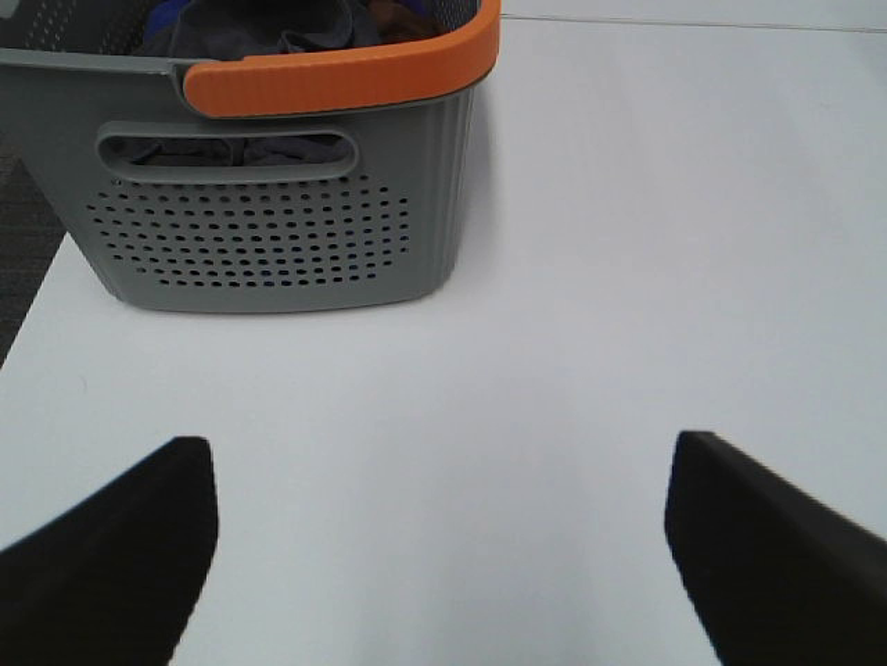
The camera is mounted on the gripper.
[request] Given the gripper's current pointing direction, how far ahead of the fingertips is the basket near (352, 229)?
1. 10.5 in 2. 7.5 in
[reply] 1. 10.5 in
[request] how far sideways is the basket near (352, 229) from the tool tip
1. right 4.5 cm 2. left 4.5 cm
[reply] 2. left 4.5 cm
